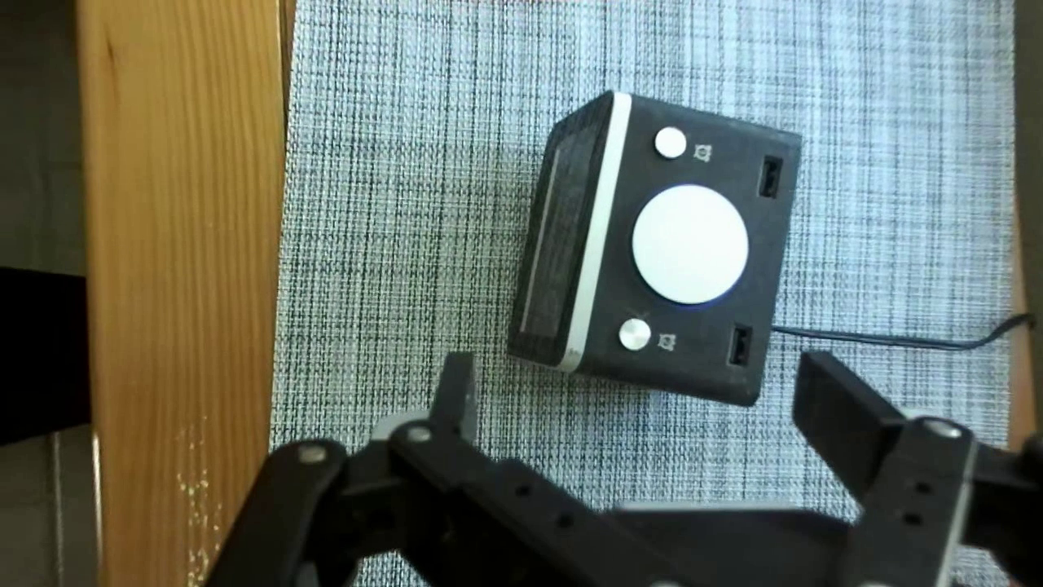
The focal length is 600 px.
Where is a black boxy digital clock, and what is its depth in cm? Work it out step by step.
Pixel: (652, 244)
Opposite edges: (629, 382), (683, 106)
Size in pixels = √((683 - 629)² + (382 - 106)²) = 281 px
Actual size ≈ 9.6 cm
Depth = focal length · actual size / size in pixels = 600 · 9.6 / 281 = 20.5 cm
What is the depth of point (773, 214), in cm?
20.8
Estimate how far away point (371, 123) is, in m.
0.26
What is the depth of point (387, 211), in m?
0.26
